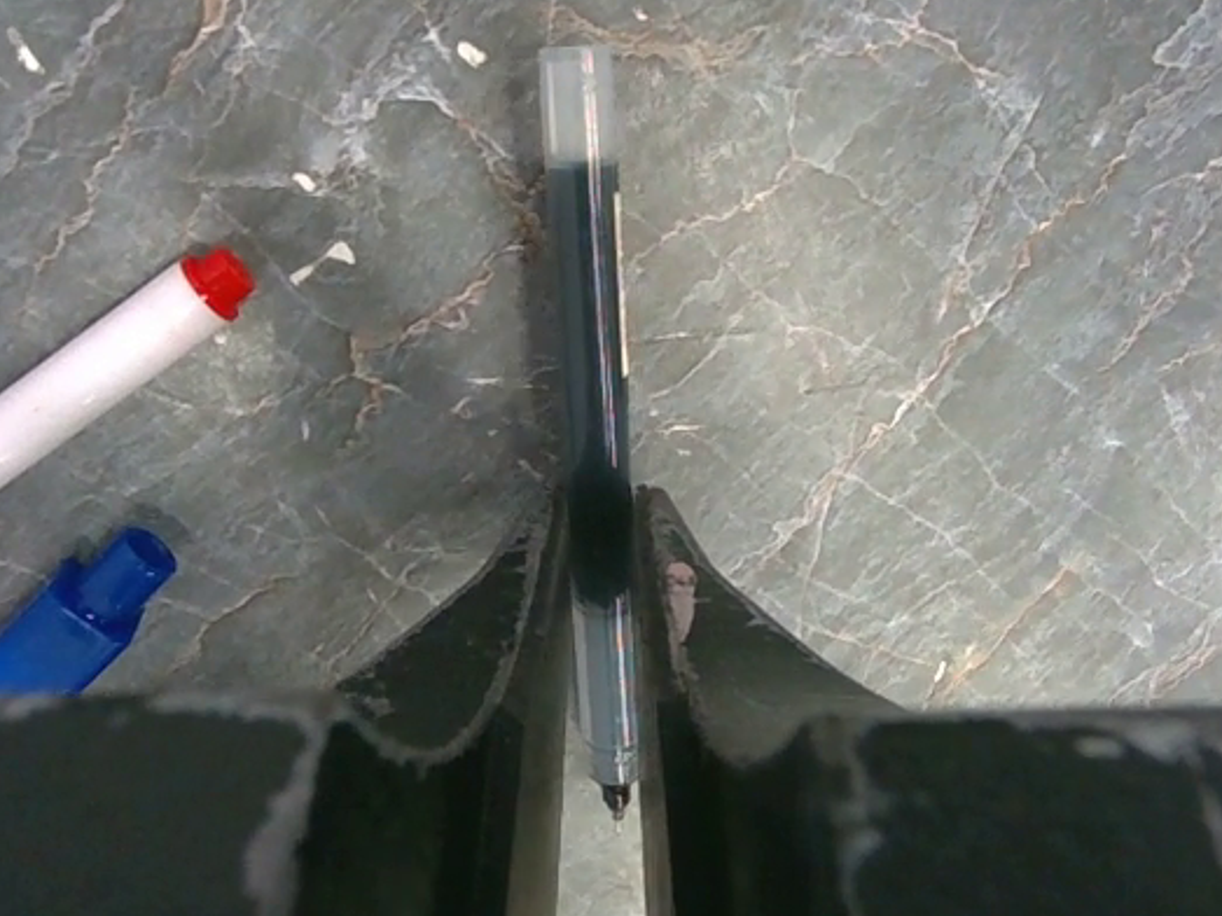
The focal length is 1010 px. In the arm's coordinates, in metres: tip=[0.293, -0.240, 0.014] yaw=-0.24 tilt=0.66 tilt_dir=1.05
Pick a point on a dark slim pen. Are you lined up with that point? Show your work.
Dark slim pen: pixel (589, 288)
Spot straight below the gripper: (594, 498)
Gap right in the picture ≈ -0.002 m
Gap up in the picture ≈ 0.033 m
Picture right, in the arm's axes = (cos(yaw), sin(yaw)) = (cos(-0.24), sin(-0.24)) = (0.971, -0.238)
Picture up, in the arm's axes = (-sin(yaw), cos(yaw)) = (0.238, 0.971)
Move = gap right · picture right + gap up · picture up = -0.002 · (0.971, -0.238) + 0.033 · (0.238, 0.971) = (0.006, 0.033) m
Goal = tip + move = (0.293, -0.240) + (0.006, 0.033) = (0.299, -0.207) m
Length of the move = √(0.006² + 0.033²) = 0.034 m
Lined up (within 0.02 m)? 0.034 ≥ 0.02, so no
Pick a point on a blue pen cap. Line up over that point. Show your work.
Blue pen cap: pixel (64, 615)
Spot straight below the gripper: (594, 498)
Gap right in the picture ≈ -0.072 m
Gap up in the picture ≈ -0.005 m
Picture right, in the arm's axes = (cos(yaw), sin(yaw)) = (cos(-0.24), sin(-0.24)) = (0.971, -0.238)
Picture up, in the arm's axes = (-sin(yaw), cos(yaw)) = (0.238, 0.971)
Move = gap right · picture right + gap up · picture up = -0.072 · (0.971, -0.238) + (-0.005) · (0.238, 0.971) = (-0.071, 0.012) m
Goal = tip + move = (0.293, -0.240) + (-0.071, 0.012) = (0.222, -0.228) m
Length of the move = √((-0.071)² + 0.012²) = 0.072 m
Already lined up (within 0.02 m)? 0.072 ≥ 0.02, so no
